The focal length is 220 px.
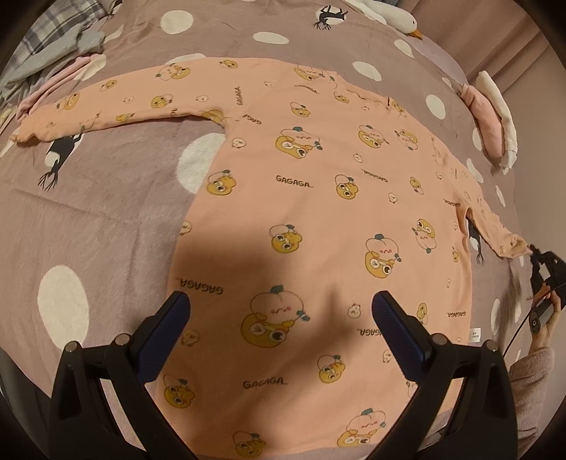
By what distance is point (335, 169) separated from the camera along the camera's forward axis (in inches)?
8.05

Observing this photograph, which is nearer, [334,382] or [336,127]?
[334,382]

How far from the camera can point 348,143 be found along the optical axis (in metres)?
0.224

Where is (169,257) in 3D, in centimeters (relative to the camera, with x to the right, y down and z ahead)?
(-8.2, 1.8, 14.1)

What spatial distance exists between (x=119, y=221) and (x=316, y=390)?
202 mm

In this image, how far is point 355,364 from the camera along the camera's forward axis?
147 mm

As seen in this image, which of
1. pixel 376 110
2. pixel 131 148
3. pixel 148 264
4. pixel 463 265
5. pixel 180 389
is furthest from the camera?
pixel 376 110

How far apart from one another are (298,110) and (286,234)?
149mm

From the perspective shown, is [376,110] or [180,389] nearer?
[180,389]

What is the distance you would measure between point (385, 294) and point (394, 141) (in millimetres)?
242

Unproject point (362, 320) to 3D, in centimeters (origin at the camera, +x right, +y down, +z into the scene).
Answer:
(6.6, 7.3, 16.1)

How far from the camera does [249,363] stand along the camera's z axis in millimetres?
128

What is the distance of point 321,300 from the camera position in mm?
157

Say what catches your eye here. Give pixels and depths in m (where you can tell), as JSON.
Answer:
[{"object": "mauve polka-dot blanket", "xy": [105, 226], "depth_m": 0.131}, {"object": "white goose plush", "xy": [393, 15]}]

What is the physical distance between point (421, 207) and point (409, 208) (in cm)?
2.7

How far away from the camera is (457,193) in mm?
252

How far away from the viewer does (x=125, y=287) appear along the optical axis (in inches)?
4.84

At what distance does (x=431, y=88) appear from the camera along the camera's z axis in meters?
0.351
